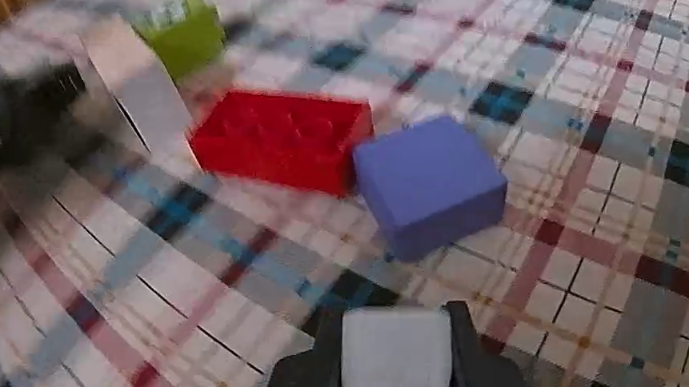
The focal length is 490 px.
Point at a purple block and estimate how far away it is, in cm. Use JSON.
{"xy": [430, 187], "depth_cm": 14.8}
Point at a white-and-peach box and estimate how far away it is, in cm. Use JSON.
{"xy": [138, 87], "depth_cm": 18.3}
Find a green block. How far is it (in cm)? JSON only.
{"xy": [182, 35], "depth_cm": 23.2}
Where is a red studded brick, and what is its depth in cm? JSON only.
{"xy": [282, 139], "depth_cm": 17.3}
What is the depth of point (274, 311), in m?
0.146
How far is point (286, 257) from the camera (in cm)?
16.0
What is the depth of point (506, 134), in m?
0.187
